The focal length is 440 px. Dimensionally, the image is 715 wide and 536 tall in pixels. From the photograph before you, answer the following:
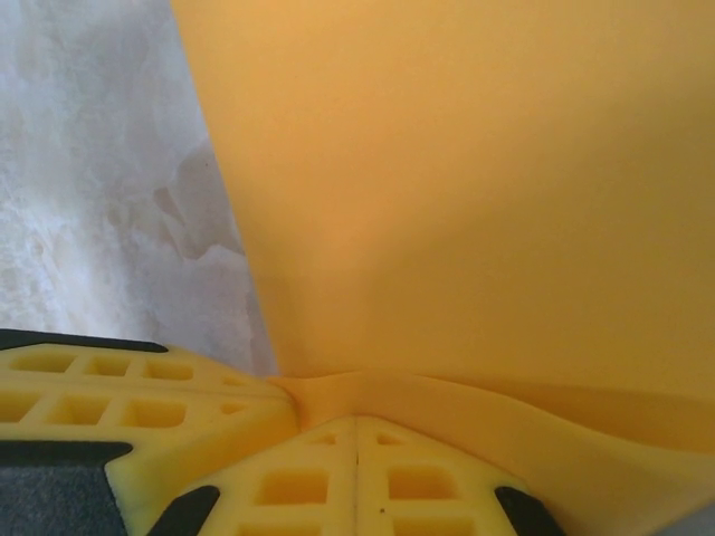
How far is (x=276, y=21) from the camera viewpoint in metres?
0.08

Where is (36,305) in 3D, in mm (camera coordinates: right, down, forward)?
(-176, 18, 238)

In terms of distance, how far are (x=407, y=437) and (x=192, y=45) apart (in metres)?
0.09

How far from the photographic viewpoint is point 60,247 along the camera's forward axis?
188 mm

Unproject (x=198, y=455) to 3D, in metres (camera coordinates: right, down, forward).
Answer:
(-0.027, 0.031, 0.073)

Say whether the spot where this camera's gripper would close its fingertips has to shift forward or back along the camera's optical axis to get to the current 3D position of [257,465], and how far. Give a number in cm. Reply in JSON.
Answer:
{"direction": "back", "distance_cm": 2.3}

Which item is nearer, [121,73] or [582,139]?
[582,139]

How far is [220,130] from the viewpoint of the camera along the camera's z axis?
3.82 inches

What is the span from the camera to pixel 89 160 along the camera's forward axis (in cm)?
14.6

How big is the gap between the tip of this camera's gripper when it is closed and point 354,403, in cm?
1.0

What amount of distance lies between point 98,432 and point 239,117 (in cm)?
6.4

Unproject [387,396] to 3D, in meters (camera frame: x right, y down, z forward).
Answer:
(0.006, 0.024, 0.084)

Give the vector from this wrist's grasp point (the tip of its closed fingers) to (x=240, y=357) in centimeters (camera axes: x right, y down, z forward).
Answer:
(-3.2, -1.3, 2.3)

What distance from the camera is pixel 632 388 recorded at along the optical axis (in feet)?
0.18

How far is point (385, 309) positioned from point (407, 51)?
0.04 metres

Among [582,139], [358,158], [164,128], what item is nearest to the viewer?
[582,139]

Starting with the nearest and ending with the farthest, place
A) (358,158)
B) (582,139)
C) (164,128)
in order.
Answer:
1. (582,139)
2. (358,158)
3. (164,128)

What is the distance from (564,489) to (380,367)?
1.39 inches

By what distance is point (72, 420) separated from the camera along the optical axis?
77mm

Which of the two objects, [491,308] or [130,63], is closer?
[491,308]

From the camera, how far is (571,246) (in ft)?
0.18

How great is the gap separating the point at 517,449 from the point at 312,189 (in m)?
0.06

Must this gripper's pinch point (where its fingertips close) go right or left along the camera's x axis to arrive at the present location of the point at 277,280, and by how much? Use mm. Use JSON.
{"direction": "left", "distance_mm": 18}

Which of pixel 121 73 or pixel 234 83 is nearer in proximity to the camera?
pixel 234 83

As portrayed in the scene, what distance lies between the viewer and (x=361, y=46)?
68mm

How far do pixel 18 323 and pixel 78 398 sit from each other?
0.845 feet

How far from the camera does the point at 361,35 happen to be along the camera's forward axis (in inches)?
2.66
